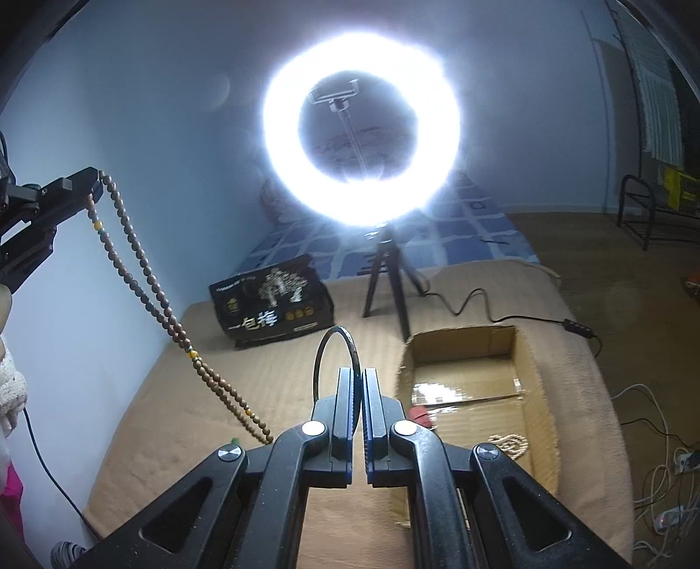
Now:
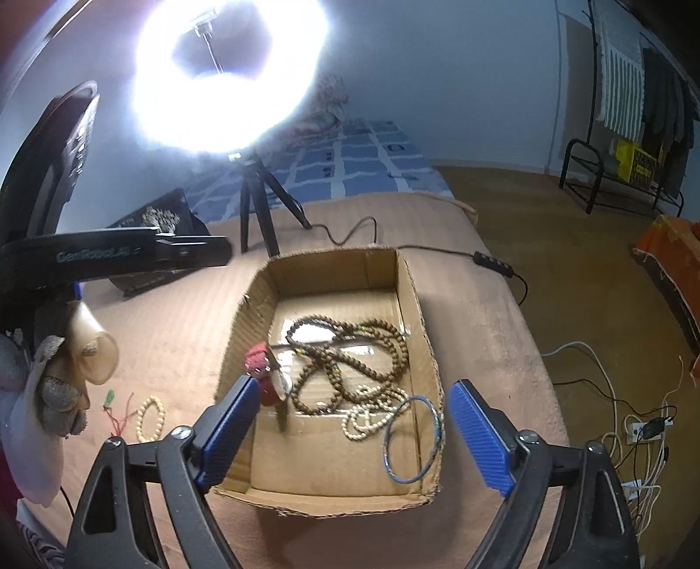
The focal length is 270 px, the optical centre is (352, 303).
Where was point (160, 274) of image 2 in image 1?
[282, 331]
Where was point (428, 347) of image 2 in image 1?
[547, 405]
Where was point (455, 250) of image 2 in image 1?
[550, 318]
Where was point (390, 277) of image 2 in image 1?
[506, 347]
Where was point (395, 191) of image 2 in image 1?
[492, 258]
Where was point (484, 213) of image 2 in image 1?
[555, 263]
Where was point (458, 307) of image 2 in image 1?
[556, 369]
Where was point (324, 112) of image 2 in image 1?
hidden
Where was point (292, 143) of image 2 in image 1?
hidden
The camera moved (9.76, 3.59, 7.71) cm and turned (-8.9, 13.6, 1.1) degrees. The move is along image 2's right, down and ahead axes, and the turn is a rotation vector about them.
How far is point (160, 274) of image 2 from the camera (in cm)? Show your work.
Same point in image 1: (282, 331)
Lens distortion: too large to triangulate
Estimated depth: about 41.2 cm
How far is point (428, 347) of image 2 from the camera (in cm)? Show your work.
Same point in image 1: (547, 405)
Lens distortion: too large to triangulate
Estimated depth: about 21.1 cm
